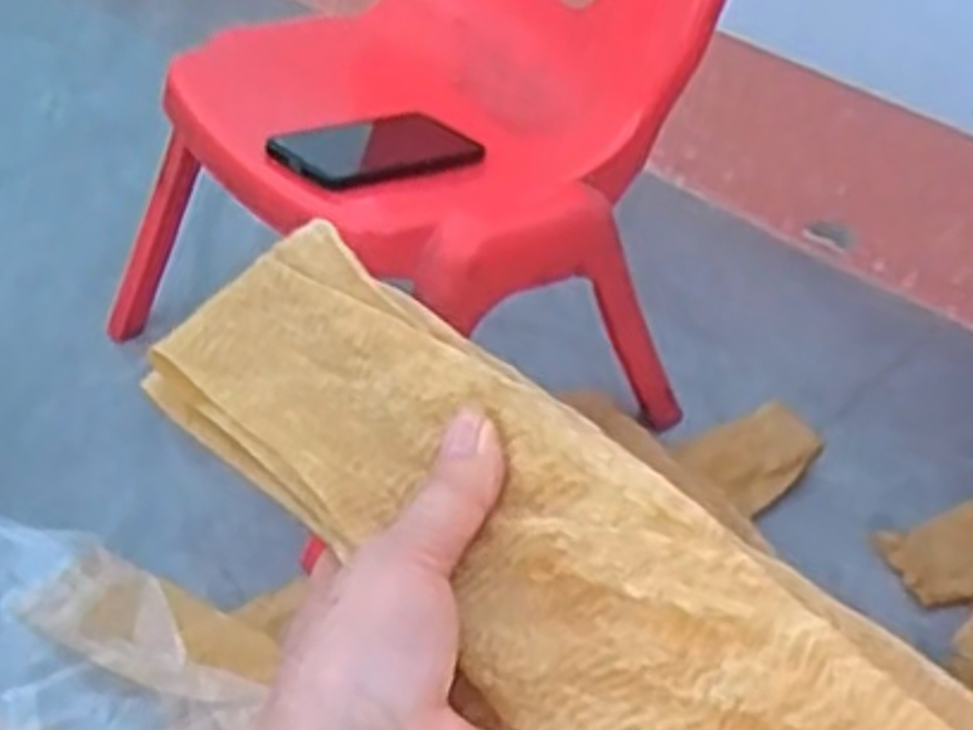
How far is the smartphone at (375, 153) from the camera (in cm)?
97.6
